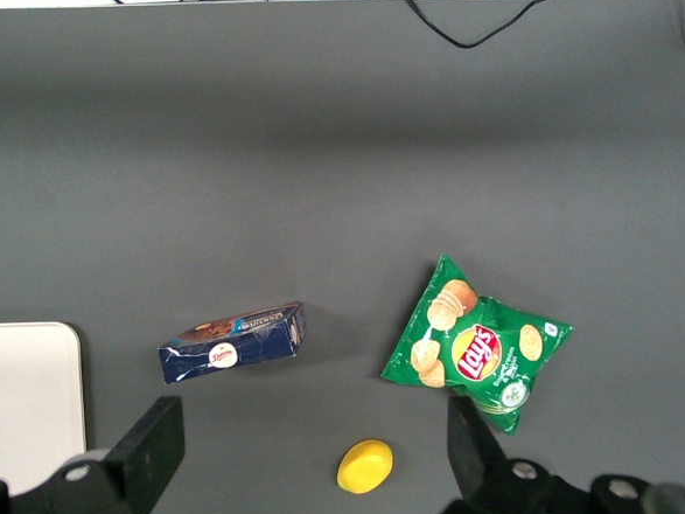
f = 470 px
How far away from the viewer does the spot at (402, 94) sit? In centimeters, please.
61.1 centimeters
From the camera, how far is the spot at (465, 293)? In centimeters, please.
58.8 centimeters
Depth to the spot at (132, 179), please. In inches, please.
24.3 inches
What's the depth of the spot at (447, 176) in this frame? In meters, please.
0.616 meters
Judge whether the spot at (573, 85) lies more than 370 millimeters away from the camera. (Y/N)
Y
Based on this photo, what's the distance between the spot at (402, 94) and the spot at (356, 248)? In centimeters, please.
21.4 centimeters
